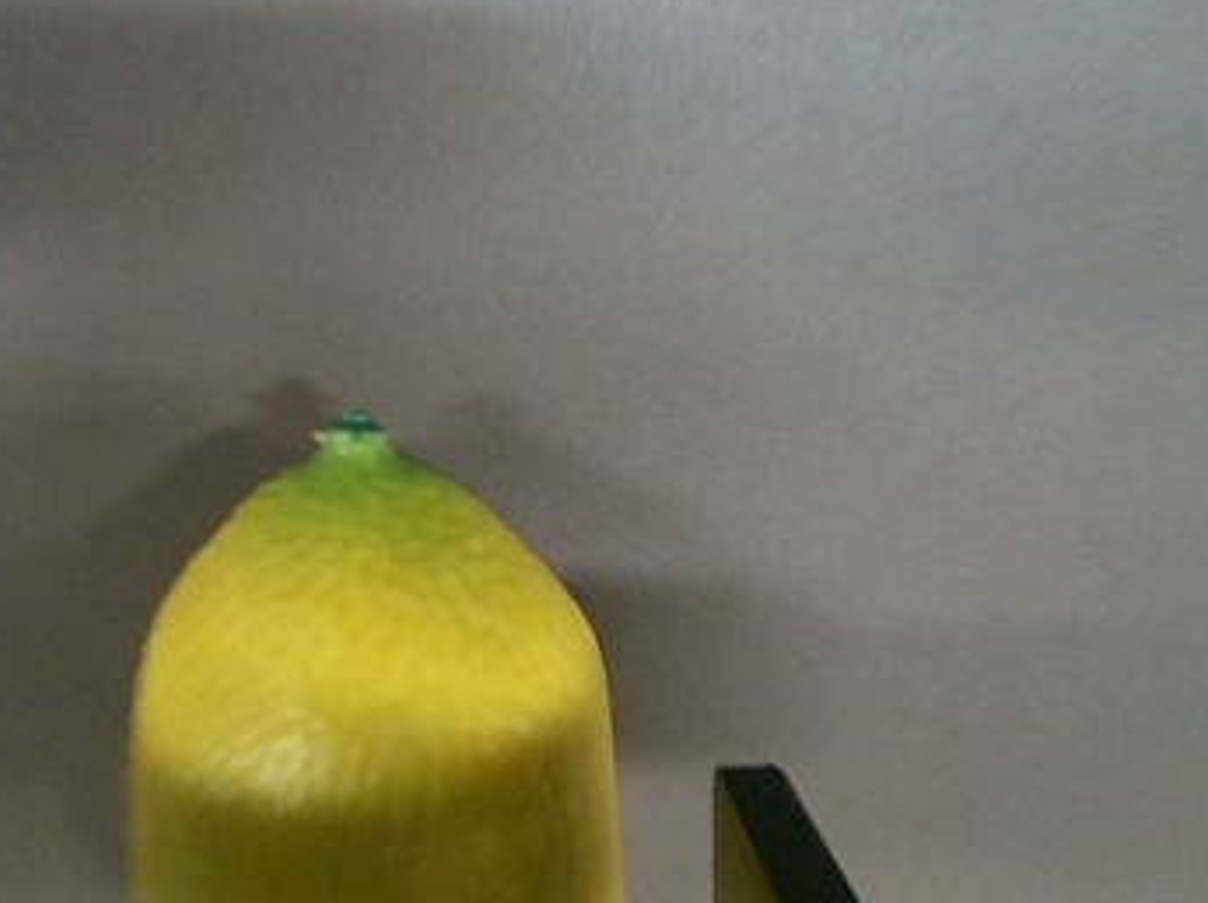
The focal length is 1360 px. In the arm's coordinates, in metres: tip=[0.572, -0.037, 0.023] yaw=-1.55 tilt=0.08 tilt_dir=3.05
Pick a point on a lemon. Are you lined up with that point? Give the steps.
Lemon: pixel (372, 761)
Where the gripper would land: (318, 785)
Gap right in the image ≈ 0.007 m
Gap up in the image ≈ 0.018 m
Image right, in the arm's axes = (cos(yaw), sin(yaw)) = (cos(-1.55), sin(-1.55)) = (0.021, -1.000)
Image up, in the arm's axes = (-sin(yaw), cos(yaw)) = (1.000, 0.021)
Move = gap right × image right + gap up × image up = 0.007 × (0.021, -1.000) + 0.018 × (1.000, 0.021) = (0.018, -0.007) m
Target = tip + move = (0.572, -0.037) + (0.018, -0.007) = (0.590, -0.044) m
Distance to move = √(0.018² + (-0.007)²) = 0.019 m
Lined up (within 0.02 m)? 0.019 < 0.02, so yes
